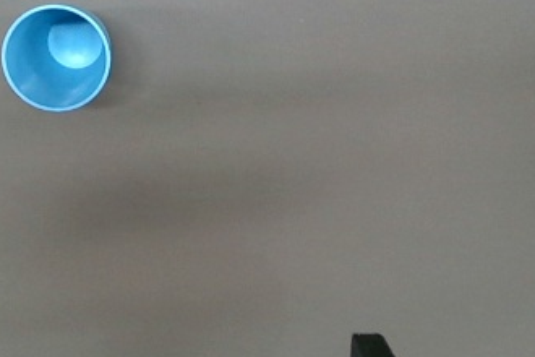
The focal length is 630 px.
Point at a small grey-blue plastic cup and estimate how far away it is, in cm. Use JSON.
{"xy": [57, 49], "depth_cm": 56.0}
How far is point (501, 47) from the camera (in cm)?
59.1
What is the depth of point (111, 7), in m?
0.557
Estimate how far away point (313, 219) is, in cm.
62.4
